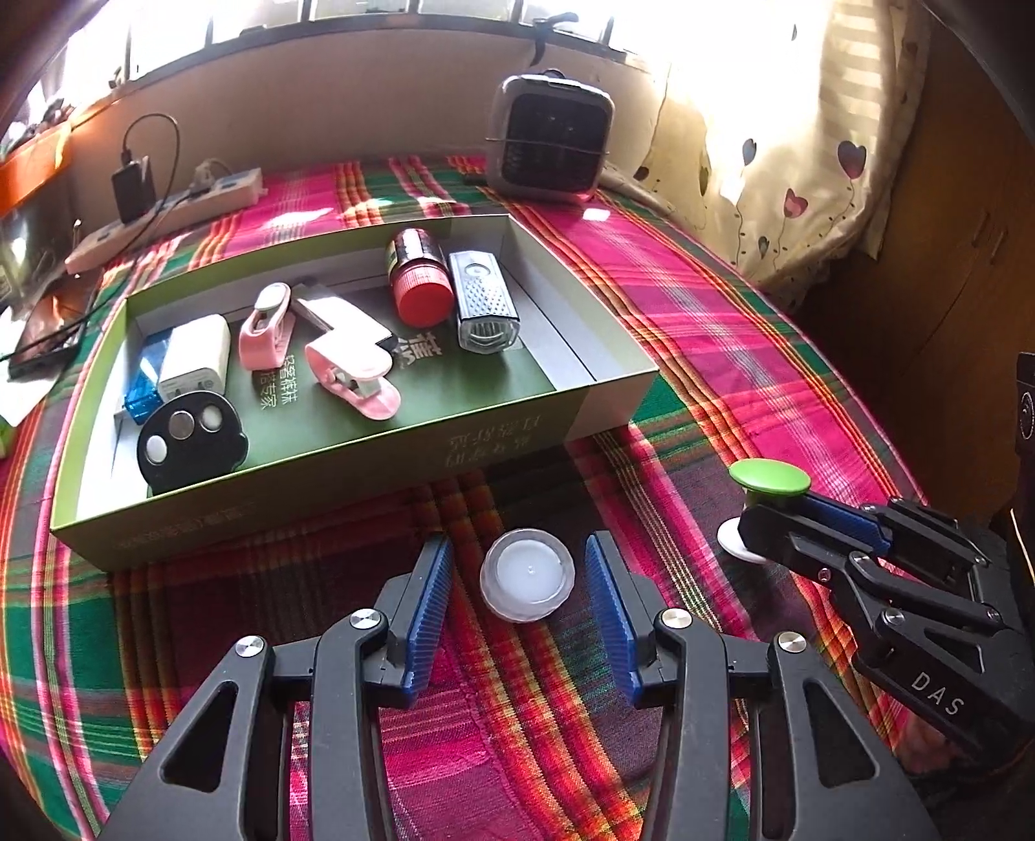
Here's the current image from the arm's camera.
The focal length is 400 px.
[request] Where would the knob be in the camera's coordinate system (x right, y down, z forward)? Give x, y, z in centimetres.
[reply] (8.7, 1.5, 11.6)
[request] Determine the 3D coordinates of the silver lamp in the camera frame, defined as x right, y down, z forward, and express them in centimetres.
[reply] (-1.5, -6.0, 17.1)
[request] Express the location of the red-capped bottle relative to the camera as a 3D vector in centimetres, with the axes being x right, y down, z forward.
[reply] (-4.3, -7.3, 16.8)
